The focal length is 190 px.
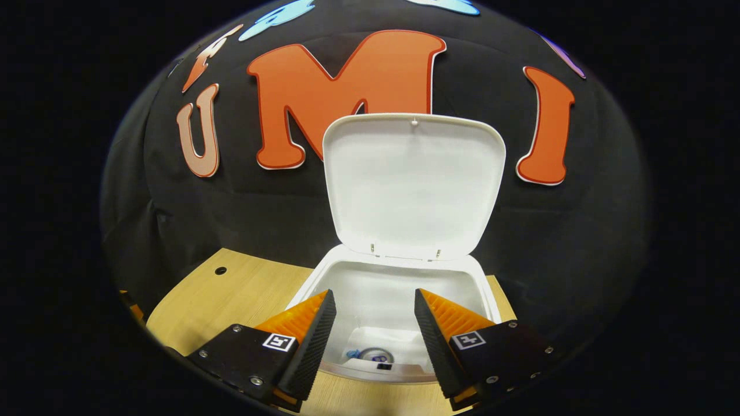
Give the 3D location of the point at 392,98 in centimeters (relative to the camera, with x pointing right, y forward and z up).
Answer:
(3.1, 22.4, 18.0)

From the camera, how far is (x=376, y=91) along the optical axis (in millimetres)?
220

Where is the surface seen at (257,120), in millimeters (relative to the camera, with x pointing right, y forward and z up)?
(-209, 264, 187)

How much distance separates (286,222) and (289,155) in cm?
20.2

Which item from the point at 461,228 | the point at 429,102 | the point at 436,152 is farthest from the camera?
the point at 429,102

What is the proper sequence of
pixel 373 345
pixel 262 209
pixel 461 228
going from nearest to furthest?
pixel 461 228, pixel 373 345, pixel 262 209

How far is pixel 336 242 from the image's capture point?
44.1 centimetres

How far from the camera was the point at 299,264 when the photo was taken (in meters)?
0.556

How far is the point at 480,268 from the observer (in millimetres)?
189

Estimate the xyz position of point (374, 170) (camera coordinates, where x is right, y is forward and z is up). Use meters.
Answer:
(0.005, 0.186, 0.044)

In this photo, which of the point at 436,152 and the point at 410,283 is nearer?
the point at 436,152

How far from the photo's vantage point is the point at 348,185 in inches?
7.97

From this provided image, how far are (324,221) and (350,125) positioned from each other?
0.913 ft

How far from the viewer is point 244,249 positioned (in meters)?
0.574

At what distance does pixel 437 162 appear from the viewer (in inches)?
6.52

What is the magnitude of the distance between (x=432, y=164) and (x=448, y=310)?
0.143 metres

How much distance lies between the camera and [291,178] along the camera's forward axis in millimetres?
336

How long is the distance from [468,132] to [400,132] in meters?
0.065

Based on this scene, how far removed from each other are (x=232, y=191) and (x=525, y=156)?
0.659 m

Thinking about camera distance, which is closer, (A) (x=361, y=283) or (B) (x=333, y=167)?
(B) (x=333, y=167)

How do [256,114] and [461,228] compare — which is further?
[256,114]

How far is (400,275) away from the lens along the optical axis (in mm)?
237

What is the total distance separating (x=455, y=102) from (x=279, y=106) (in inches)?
11.05
